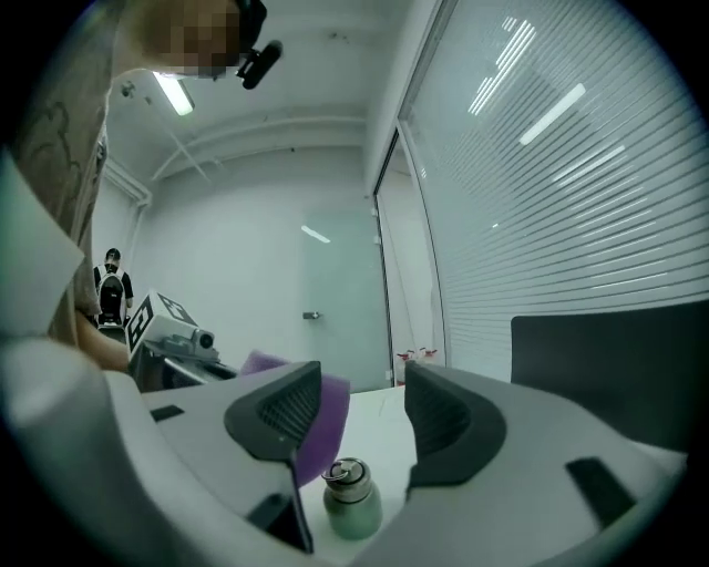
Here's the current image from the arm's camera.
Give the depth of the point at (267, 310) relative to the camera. 1.72 metres
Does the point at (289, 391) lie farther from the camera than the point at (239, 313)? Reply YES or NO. NO
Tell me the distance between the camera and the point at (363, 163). 2.04 metres
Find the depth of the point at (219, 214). 1.83 metres
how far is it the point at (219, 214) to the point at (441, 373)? 2.80 metres
